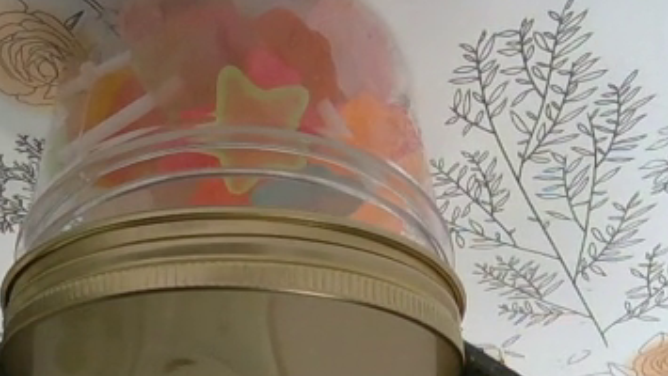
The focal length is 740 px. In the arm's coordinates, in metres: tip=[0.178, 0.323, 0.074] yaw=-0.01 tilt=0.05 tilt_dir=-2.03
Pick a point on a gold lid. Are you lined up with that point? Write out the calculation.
Gold lid: pixel (185, 324)
Spot straight below the gripper: (234, 353)
Offset right in the picture ≈ -0.006 m
Offset up in the picture ≈ 0.038 m
Picture right, in the arm's axes = (cos(yaw), sin(yaw)) = (cos(-0.01), sin(-0.01)) = (1.000, -0.010)
Picture up, in the arm's axes = (-sin(yaw), cos(yaw)) = (0.010, 1.000)
Move = offset right * picture right + offset up * picture up = -0.006 * (1.000, -0.010) + 0.038 * (0.010, 1.000) = (-0.006, 0.038) m
Goal = tip + move = (0.178, 0.323) + (-0.006, 0.038) = (0.172, 0.361) m
Length of the move = sqrt((-0.006)^2 + 0.038^2) = 0.038 m
Lined up (within 0.02 m)? 0.038 >= 0.02, so no
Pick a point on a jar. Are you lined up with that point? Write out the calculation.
Jar: pixel (234, 254)
Spot straight below the gripper: (234, 353)
Offset right in the picture ≈ 0.000 m
Offset up in the picture ≈ 0.050 m
Picture right, in the arm's axes = (cos(yaw), sin(yaw)) = (cos(-0.01), sin(-0.01)) = (1.000, -0.010)
Picture up, in the arm's axes = (-sin(yaw), cos(yaw)) = (0.010, 1.000)
Move = offset right * picture right + offset up * picture up = 0.000 * (1.000, -0.010) + 0.050 * (0.010, 1.000) = (0.001, 0.050) m
Goal = tip + move = (0.178, 0.323) + (0.001, 0.050) = (0.179, 0.373) m
Length of the move = sqrt(0.001^2 + 0.050^2) = 0.050 m
Lined up (within 0.02 m)? 0.050 >= 0.02, so no
